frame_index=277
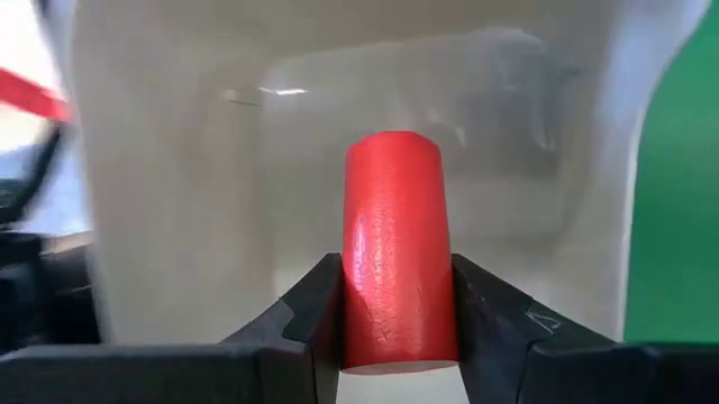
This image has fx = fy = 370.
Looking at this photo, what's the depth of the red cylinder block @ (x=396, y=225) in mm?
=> About 83 millimetres.
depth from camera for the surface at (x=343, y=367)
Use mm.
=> Roughly 80 millimetres from the viewpoint.
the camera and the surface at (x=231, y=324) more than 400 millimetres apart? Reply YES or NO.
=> NO.
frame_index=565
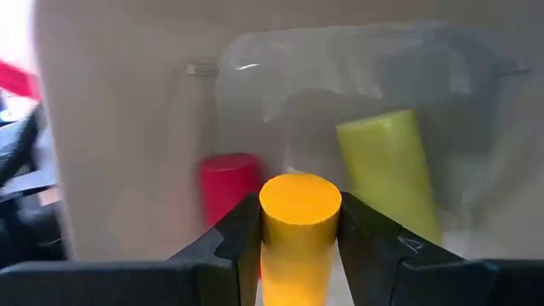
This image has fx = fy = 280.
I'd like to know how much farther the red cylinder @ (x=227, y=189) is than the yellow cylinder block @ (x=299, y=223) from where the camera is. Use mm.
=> Around 44 millimetres, I think.
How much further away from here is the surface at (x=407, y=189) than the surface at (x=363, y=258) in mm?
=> I'd say 31 millimetres.
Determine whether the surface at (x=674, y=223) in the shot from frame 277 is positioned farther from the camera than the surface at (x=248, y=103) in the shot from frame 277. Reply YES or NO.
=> NO.
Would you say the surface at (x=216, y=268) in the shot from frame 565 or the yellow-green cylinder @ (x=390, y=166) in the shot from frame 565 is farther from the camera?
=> The yellow-green cylinder @ (x=390, y=166) in the shot from frame 565 sits farther back.
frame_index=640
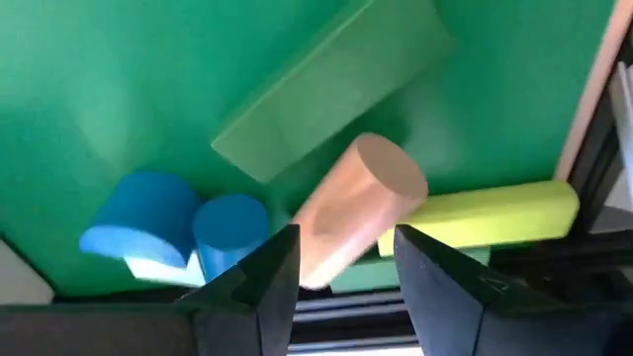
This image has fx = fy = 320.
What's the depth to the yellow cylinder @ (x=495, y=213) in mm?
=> I'd estimate 117 millimetres.
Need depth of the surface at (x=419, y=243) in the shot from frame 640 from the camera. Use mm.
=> About 88 millimetres from the camera.
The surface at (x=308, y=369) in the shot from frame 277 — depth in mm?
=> The camera is 61 millimetres from the surface at (x=308, y=369) in the shot from frame 277.
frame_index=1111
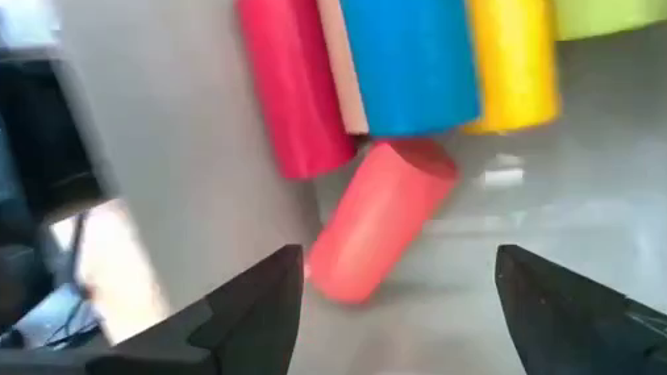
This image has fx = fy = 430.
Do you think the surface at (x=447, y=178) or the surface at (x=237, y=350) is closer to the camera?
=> The surface at (x=237, y=350) is nearer the lens.
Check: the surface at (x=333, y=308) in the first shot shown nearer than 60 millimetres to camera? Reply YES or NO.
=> NO.
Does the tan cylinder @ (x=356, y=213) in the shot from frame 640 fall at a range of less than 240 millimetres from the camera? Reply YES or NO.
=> YES.
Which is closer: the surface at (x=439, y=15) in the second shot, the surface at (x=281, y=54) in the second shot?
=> The surface at (x=439, y=15) in the second shot is nearer the lens.
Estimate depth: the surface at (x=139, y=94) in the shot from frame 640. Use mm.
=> Maybe 106 millimetres.
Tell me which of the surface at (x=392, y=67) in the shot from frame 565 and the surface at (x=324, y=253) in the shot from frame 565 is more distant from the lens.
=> The surface at (x=392, y=67) in the shot from frame 565.
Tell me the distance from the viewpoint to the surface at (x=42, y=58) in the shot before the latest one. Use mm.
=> It's 98 millimetres away.
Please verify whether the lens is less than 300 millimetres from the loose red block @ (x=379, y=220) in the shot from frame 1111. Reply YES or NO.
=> YES.
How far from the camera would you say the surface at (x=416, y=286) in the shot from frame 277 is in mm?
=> Roughly 78 millimetres.
